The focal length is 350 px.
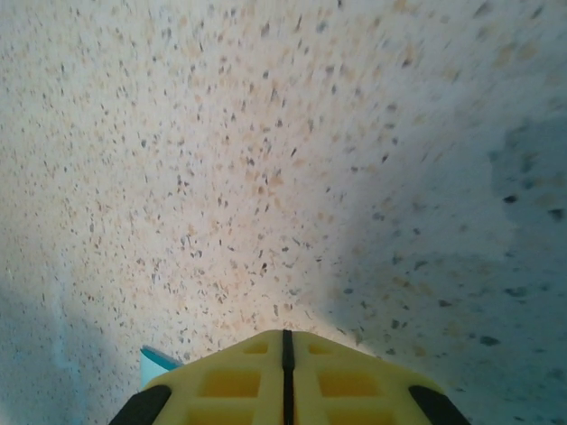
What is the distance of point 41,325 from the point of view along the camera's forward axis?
0.23 metres

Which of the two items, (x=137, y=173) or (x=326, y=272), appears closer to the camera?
(x=326, y=272)

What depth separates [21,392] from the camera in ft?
0.87

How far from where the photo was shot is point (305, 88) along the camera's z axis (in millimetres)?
101

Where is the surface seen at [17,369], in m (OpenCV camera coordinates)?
(-0.204, 0.121, 0.266)

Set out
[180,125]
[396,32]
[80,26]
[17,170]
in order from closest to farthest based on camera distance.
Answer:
[396,32]
[180,125]
[80,26]
[17,170]

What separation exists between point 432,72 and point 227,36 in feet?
0.22

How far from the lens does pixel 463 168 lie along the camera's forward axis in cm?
7.9

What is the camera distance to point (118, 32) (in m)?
0.15

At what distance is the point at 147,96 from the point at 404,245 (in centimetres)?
11.6

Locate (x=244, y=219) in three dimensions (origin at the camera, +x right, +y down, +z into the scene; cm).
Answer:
(-1.3, 0.2, 11.9)

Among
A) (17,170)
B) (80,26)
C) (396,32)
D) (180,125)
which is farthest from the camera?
(17,170)

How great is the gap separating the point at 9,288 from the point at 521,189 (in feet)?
1.06

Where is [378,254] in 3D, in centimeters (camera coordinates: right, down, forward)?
(2.5, 1.1, 9.3)

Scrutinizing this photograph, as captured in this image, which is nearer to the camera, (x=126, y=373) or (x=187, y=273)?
(x=187, y=273)

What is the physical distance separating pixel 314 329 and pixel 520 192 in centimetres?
6.6

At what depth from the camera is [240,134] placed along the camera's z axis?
0.382 feet

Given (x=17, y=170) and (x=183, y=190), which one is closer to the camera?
(x=183, y=190)

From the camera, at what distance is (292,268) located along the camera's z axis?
0.11 metres

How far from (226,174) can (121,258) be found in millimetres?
80

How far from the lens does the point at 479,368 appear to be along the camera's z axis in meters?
0.08

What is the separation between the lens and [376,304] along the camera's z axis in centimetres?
9.4

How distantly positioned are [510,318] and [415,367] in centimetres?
2.6
